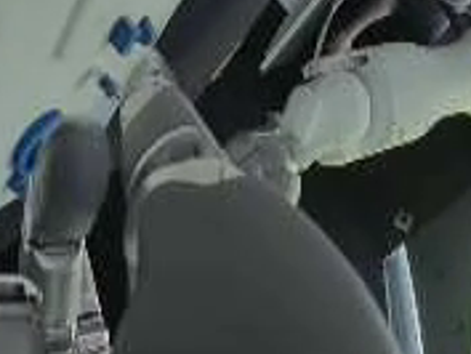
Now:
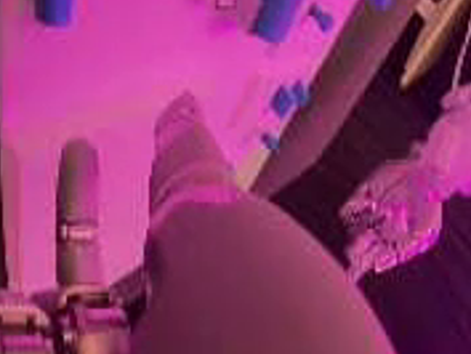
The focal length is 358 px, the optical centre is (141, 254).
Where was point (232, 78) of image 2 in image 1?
out of view
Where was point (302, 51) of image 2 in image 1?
out of view
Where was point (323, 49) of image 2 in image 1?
out of view
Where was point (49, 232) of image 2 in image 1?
out of view
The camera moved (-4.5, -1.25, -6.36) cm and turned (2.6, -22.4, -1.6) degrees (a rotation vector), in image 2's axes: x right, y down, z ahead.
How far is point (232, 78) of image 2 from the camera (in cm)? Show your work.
Same point in image 1: out of view, so can't triangulate
Estimated depth: about 26.4 cm
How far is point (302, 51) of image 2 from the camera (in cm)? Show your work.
Same point in image 1: out of view, so can't triangulate
Estimated depth: about 31.0 cm
